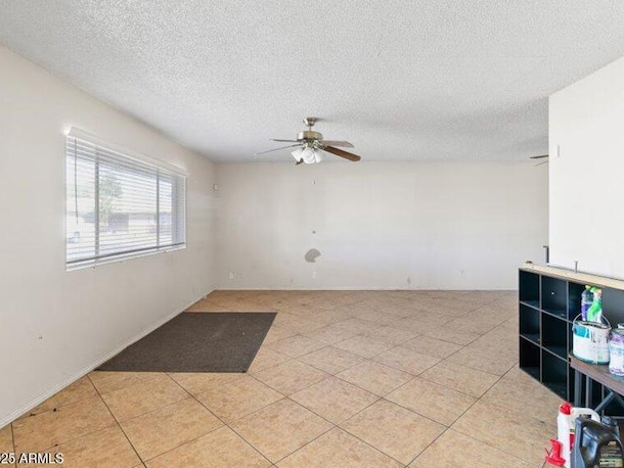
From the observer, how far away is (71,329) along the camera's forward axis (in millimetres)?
2640

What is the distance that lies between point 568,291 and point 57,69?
432 cm

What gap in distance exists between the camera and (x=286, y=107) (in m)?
3.19

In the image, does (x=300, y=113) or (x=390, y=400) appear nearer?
(x=390, y=400)

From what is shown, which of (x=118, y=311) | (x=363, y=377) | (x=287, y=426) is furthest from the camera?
(x=118, y=311)

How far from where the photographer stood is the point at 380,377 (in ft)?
9.05

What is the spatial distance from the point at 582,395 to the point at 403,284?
408 cm

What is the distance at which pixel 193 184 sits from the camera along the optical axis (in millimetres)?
5298

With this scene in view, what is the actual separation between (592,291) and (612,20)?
1.67 m

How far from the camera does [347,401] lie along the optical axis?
7.83 ft

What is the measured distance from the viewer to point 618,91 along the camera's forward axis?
219cm

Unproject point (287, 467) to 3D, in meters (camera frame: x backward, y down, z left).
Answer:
(-1.72, 1.33, 0.14)

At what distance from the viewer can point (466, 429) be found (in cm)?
205

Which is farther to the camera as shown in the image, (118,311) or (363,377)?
(118,311)

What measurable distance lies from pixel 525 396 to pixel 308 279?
4.36 meters

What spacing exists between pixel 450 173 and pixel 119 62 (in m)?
5.89

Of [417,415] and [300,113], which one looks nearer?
[417,415]

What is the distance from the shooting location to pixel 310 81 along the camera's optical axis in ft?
8.46

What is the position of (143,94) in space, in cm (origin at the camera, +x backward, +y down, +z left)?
(-282, -130, 157)

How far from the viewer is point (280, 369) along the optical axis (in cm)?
291

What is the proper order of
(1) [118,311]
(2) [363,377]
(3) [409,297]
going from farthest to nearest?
1. (3) [409,297]
2. (1) [118,311]
3. (2) [363,377]

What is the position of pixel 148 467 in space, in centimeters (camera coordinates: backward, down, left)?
(-170, 132, 92)

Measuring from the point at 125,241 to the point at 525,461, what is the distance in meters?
3.96
